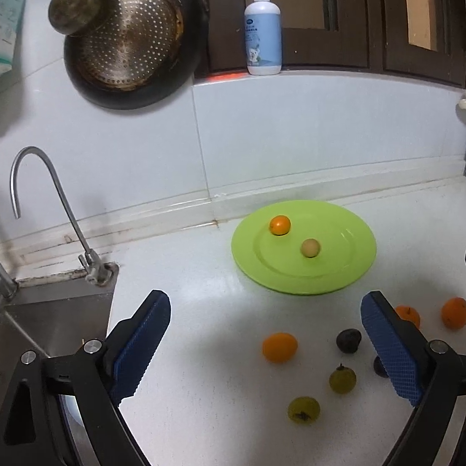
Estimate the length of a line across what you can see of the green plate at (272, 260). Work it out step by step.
Real size ≈ 21.7 cm
Edge pixels: (231, 247), (375, 247)
Apparent size = 375 − 231 = 144 px
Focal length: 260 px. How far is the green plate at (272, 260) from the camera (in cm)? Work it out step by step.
Depth = focal length × real size / apparent size = 260 × 21.7 / 144 = 39.2 cm
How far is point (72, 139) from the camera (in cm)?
32.9
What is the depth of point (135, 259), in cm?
40.1
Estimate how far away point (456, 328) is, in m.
0.24
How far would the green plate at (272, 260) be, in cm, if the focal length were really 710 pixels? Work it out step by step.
Depth = focal length × real size / apparent size = 710 × 21.7 / 144 = 107.0 cm
